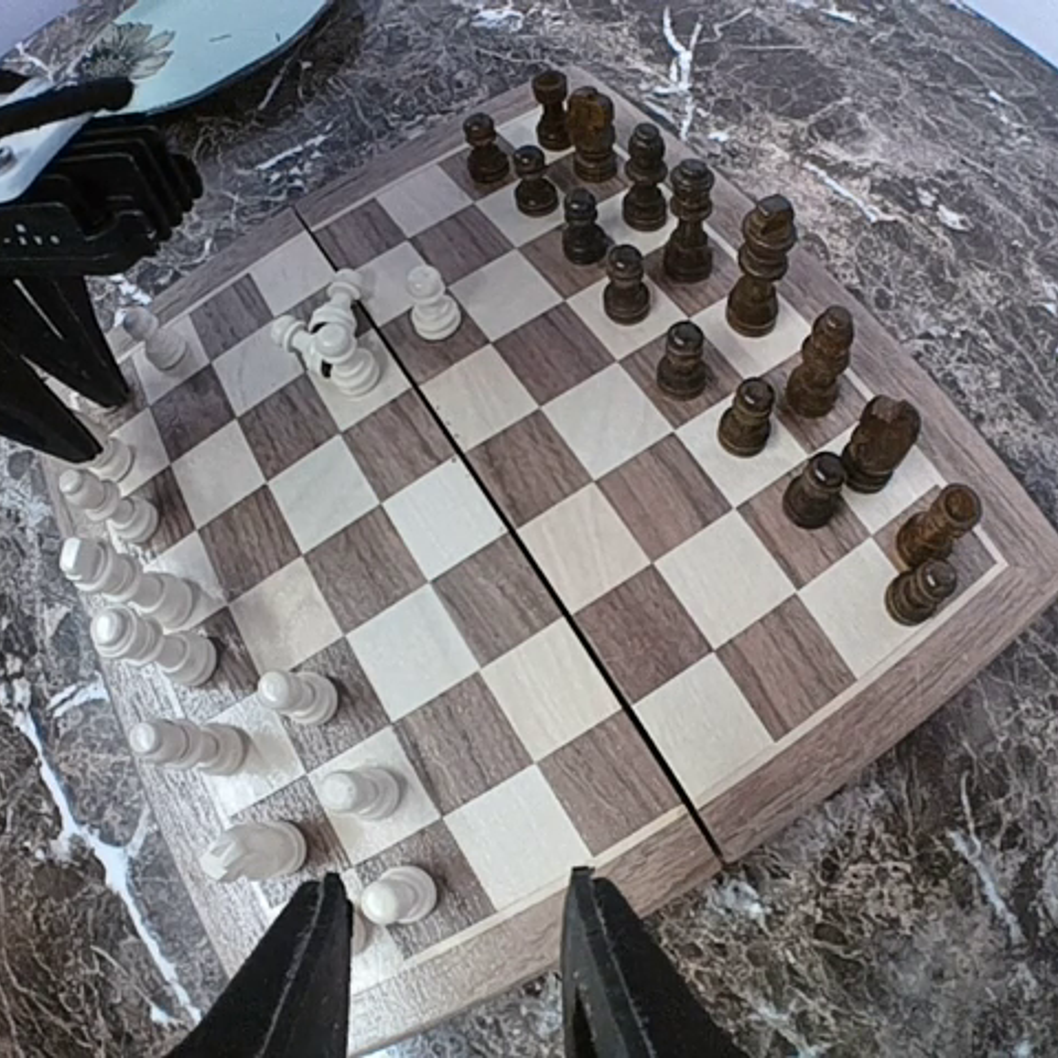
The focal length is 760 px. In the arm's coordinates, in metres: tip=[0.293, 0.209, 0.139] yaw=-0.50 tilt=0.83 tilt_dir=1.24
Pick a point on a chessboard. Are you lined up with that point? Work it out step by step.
Chessboard: at (569, 616)
Where the gripper would land, going straight down: (531, 862)
Error right in the picture ~ 0.013 m
Error up in the picture ~ 0.068 m
Picture right, in the arm's axes = (cos(yaw), sin(yaw)) = (cos(-0.50), sin(-0.50)) = (0.878, -0.479)
Picture up, in the arm's axes = (-sin(yaw), cos(yaw)) = (0.479, 0.878)
Move = error right * picture right + error up * picture up = 0.013 * (0.878, -0.479) + 0.068 * (0.479, 0.878) = (0.044, 0.053) m
New position = tip + move = (0.293, 0.209) + (0.044, 0.053) = (0.337, 0.262) m
Length of the move = sqrt(0.044**2 + 0.053**2) = 0.069 m
Lined up (within 0.02 m)? 0.069 >= 0.02, so no
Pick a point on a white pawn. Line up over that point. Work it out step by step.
White pawn: at (437, 314)
Where the gripper would land, going straight down: (531, 862)
Error right in the picture ~ -0.024 m
Error up in the picture ~ 0.171 m
Picture right, in the arm's axes = (cos(yaw), sin(yaw)) = (cos(-0.50), sin(-0.50)) = (0.878, -0.479)
Picture up, in the arm's axes = (-sin(yaw), cos(yaw)) = (0.479, 0.878)
Move = error right * picture right + error up * picture up = -0.024 * (0.878, -0.479) + 0.171 * (0.479, 0.878) = (0.061, 0.162) m
New position = tip + move = (0.293, 0.209) + (0.061, 0.162) = (0.354, 0.371) m
Length of the move = sqrt(0.061**2 + 0.162**2) = 0.173 m
Lined up already (within 0.02 m)? 0.173 >= 0.02, so no
